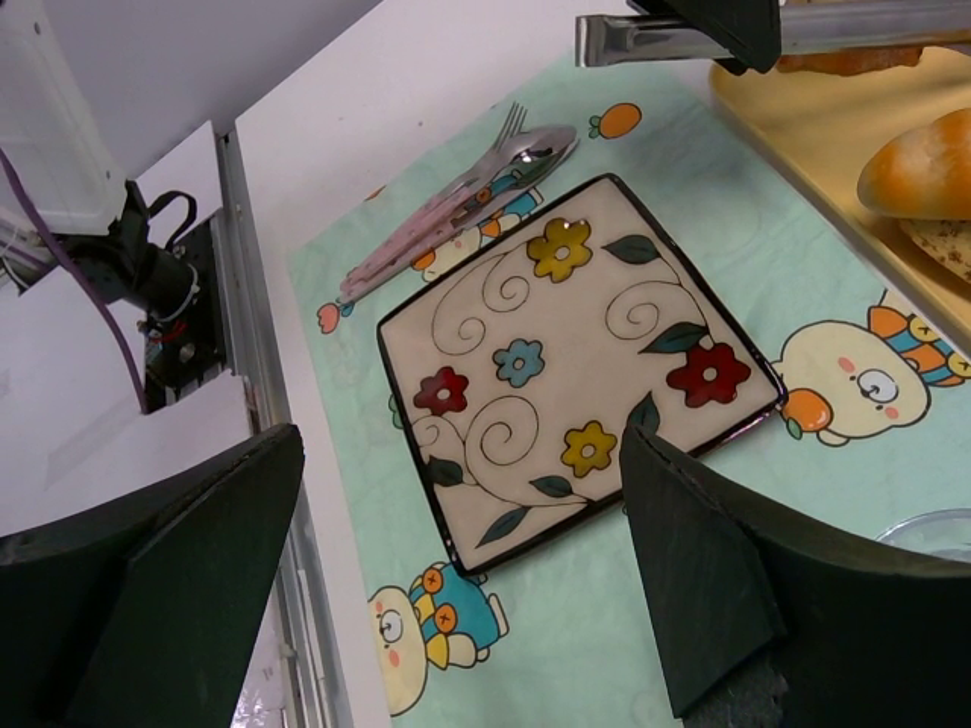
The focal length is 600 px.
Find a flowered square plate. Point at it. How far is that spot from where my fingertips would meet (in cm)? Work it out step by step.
Where the fingertips would meet: pixel (460, 439), depth ≈ 14.9 cm
Flowered square plate: pixel (578, 329), depth ≈ 38.8 cm
Ahead = object depth - fingertip depth = 38.8 - 14.9 = 23.9 cm
Right of the fingertips ≈ 6.7 cm
Down from the fingertips ≈ -4.5 cm
Distance = sqrt(ahead^2 + right^2 + down^2) = sqrt(23.9^2 + 6.7^2 + (-4.5)^2) = 25.2 cm
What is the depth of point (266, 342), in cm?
54.2
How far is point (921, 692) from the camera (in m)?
0.056
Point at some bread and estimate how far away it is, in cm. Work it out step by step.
Pixel: (918, 178)
Edge pixels: (914, 129), (914, 219)
Apparent span = 219 - 129 = 90 px
Real span ≈ 4.3 cm
Depth = focal length * real span / apparent span = 600 * 4.3 / 90 = 28.7 cm
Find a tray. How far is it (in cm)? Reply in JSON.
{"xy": [817, 125], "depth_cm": 37.6}
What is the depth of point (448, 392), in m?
0.412
